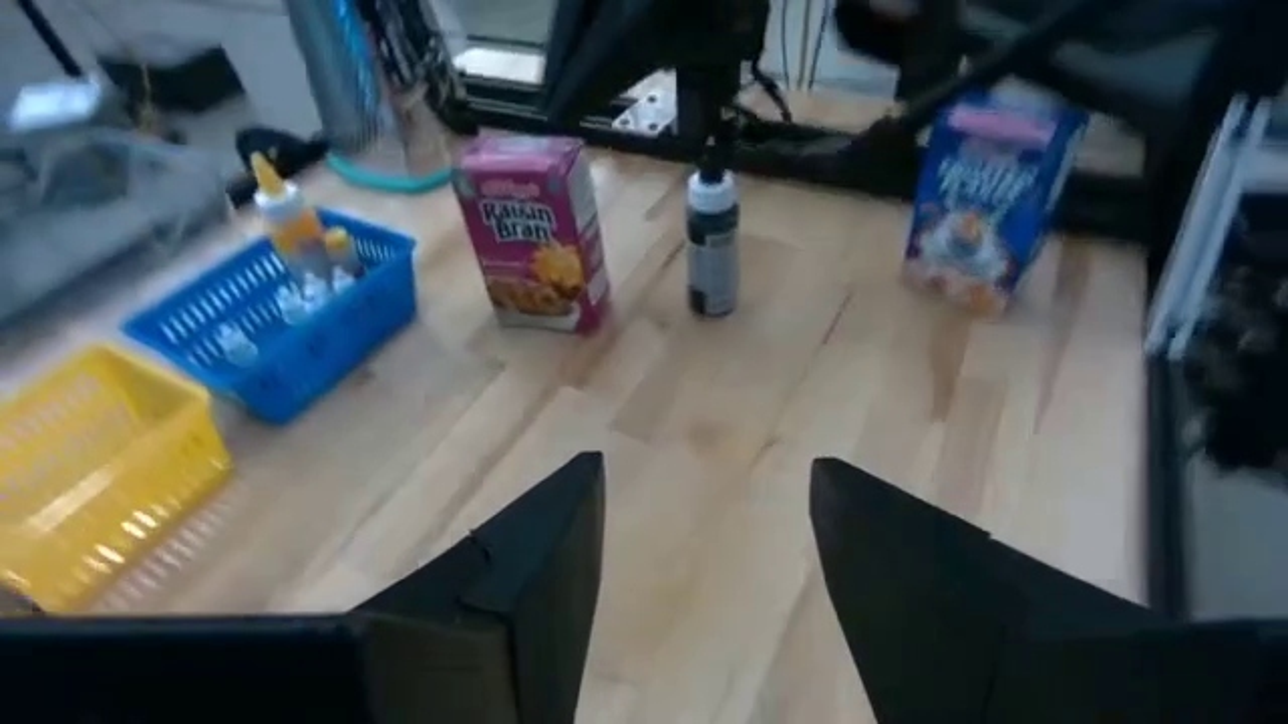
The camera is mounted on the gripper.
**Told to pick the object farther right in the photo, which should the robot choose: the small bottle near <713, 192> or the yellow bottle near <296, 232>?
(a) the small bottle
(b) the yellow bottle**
(a) the small bottle

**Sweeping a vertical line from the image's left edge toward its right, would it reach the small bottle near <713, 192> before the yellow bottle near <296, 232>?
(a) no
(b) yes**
(a) no

